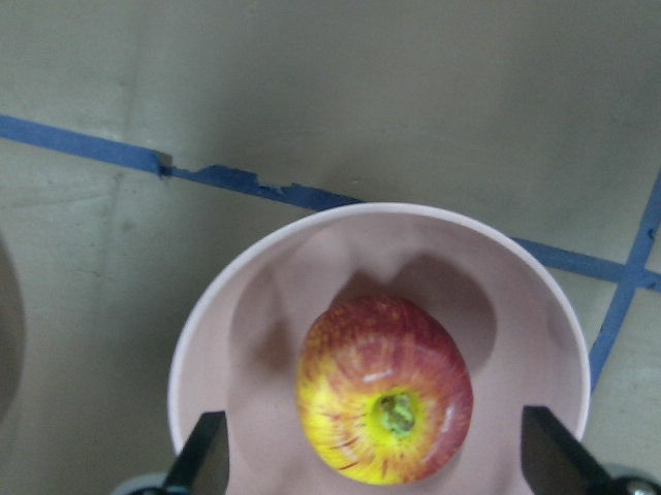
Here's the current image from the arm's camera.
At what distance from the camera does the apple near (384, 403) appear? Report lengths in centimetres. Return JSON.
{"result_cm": 17.4}
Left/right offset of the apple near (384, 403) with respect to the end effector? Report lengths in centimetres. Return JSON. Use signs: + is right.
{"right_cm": 0.6}
